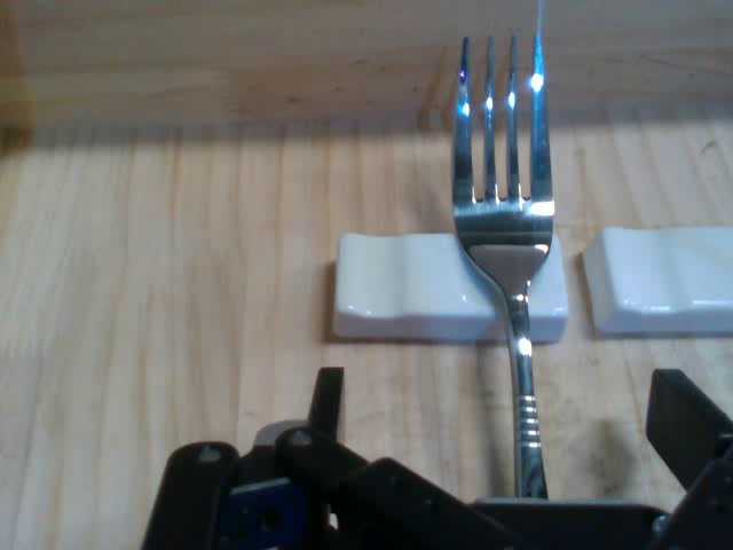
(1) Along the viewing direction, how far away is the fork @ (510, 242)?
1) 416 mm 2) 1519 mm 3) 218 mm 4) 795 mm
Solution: 3)
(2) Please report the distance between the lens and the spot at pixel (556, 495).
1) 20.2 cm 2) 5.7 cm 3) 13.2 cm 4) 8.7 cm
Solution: 1)
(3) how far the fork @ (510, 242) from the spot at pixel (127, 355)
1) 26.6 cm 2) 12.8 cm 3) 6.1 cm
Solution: 2)
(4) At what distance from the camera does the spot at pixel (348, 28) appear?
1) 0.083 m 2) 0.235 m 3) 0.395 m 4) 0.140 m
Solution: 2)
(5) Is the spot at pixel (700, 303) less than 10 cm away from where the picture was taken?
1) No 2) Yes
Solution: 1)
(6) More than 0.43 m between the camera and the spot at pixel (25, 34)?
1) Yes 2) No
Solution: 2)
